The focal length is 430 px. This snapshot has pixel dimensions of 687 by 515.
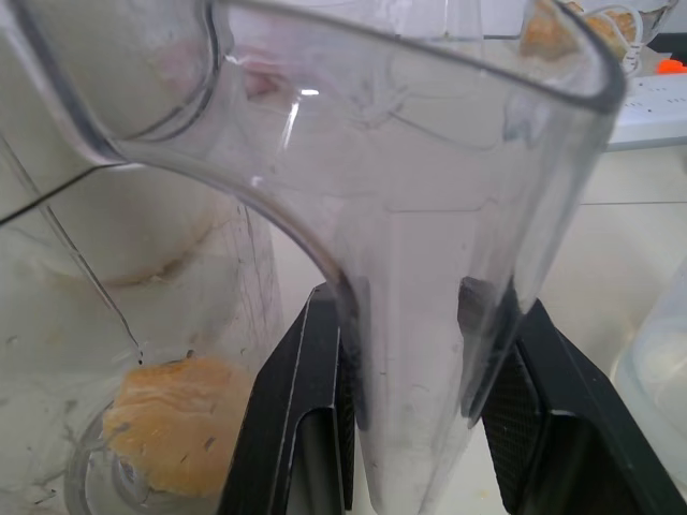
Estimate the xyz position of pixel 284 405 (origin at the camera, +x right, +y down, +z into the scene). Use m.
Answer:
(-0.008, 0.021, 0.060)

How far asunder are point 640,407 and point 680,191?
0.190 meters

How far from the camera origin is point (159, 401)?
0.363 feet

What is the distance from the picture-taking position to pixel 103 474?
122 mm

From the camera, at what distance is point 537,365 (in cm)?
6.5

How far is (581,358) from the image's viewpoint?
0.224ft

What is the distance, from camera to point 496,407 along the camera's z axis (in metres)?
0.074

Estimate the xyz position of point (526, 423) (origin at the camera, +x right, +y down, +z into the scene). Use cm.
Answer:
(2.9, 2.5, 6.4)

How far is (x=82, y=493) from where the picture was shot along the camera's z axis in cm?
12.2

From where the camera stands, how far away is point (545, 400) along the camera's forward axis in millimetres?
60

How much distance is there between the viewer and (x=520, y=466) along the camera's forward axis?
66mm

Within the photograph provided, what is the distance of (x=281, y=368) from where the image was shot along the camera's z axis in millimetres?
65

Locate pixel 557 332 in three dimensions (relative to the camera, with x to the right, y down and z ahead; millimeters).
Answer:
(38, 13, 73)
